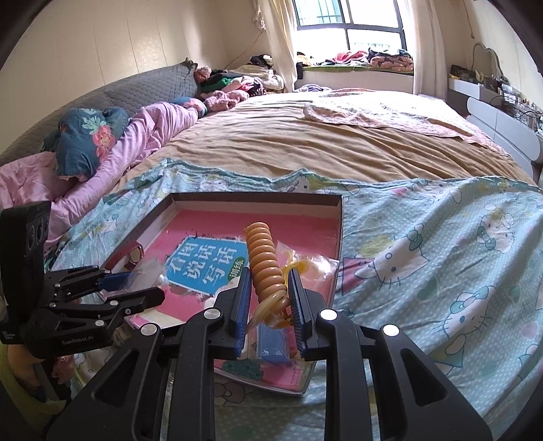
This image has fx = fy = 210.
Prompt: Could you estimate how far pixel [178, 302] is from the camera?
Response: 212 millimetres.

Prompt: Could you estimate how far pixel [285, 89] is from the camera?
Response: 2010 millimetres.

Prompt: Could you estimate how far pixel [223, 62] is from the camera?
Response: 2143 millimetres.

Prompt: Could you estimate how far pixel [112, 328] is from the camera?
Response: 100 millimetres.

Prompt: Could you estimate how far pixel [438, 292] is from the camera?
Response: 149 millimetres.

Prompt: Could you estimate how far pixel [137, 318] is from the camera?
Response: 195 millimetres.

